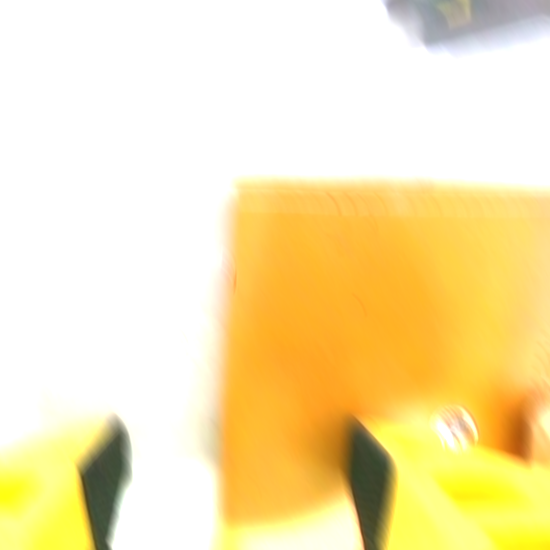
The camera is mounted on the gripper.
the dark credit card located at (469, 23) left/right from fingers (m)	0.041 right
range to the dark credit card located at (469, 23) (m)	0.078
